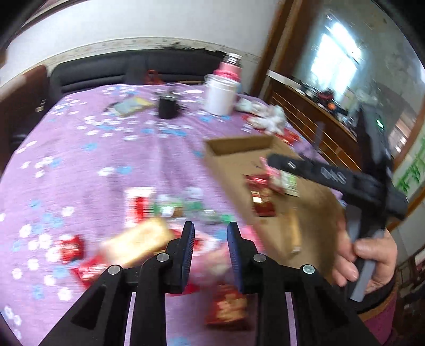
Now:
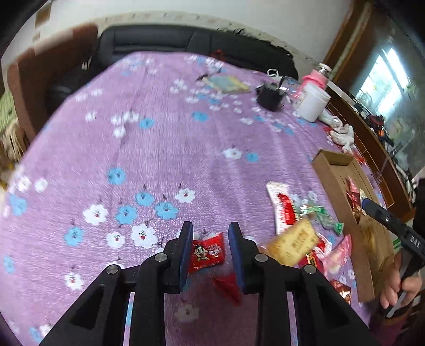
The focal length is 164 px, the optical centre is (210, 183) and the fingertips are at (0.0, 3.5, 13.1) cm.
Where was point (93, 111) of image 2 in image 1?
[27, 160]
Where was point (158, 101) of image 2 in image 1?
[66, 141]
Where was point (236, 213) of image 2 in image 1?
[97, 219]
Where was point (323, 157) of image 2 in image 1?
[208, 148]
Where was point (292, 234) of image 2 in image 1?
[132, 233]
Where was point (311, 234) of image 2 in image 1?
[160, 231]
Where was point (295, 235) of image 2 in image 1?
[136, 234]
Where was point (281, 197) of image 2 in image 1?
[137, 200]
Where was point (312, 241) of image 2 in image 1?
[158, 238]
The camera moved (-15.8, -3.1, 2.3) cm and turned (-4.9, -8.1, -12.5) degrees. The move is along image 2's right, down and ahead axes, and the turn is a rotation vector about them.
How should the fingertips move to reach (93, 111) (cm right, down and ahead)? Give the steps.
In image 1: (27, 160)
Lens distortion: too large to triangulate
Depth by eye: about 19.7 cm
Right of the camera: about -19.1 cm
Down from the camera: about -11.8 cm
Offset = (right, down, depth) - fingertips = (-19.1, -11.8, 19.7) - (0.0, 3.5, 13.1) = (-19.1, -15.3, 6.6) cm
Between the fingers? no
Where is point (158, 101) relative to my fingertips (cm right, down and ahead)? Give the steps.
In image 1: (66, 141)
Lens distortion: too large to triangulate
Depth by eye: about 25.2 cm
Right of the camera: about -9.1 cm
Down from the camera: about -14.5 cm
Offset = (right, down, depth) - fingertips = (-9.1, -14.5, 25.2) - (0.0, 3.5, 13.1) = (-9.1, -18.0, 12.1) cm
Between the fingers? no
